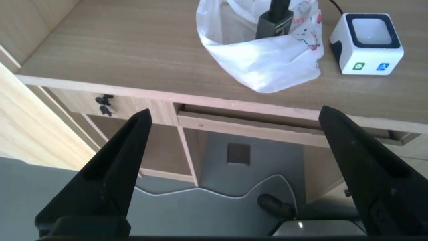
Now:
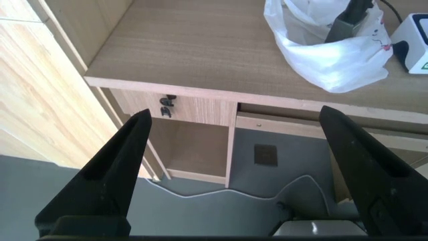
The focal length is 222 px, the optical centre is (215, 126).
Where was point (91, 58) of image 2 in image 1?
[27, 56]
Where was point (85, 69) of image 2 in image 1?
[19, 68]
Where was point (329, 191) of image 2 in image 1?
[299, 190]
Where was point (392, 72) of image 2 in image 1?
[327, 72]
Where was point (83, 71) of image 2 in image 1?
[15, 69]
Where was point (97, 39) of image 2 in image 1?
[33, 37]
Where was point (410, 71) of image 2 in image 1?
[343, 72]
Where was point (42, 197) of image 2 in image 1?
[11, 195]
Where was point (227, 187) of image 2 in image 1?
[197, 186]
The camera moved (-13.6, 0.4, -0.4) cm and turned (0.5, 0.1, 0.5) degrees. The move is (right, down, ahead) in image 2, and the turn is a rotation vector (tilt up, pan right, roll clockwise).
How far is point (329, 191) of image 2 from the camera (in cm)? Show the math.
In image 1: (299, 190)
Lens distortion: small
Without the rotation = (299, 190) rotated by (-0.5, -0.1, -0.5) degrees = (299, 191)
Shift in x = 299 - 329 = -30 px
Pixels from centre = 299 - 215 = 84 px
Depth = (focal length * move right - pixels from centre * move ahead) / shift = (222 * (-13.6) - 84 * (-0.4)) / (-30) = (-3019.2 - (-33.6)) / (-30) = -2985.6 / (-30) = 99.5 cm
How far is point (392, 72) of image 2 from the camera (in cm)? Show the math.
In image 1: (327, 72)
Lens distortion: small
Without the rotation = (327, 72) rotated by (-0.5, -0.1, -0.5) degrees = (326, 73)
Shift in x = 326 - 392 = -66 px
Pixels from centre = 326 - 215 = 111 px
Depth = (focal length * move right - pixels from centre * move ahead) / shift = (222 * (-13.6) - 111 * (-0.4)) / (-66) = (-3019.2 - (-44.4)) / (-66) = -2974.8 / (-66) = 45.1 cm
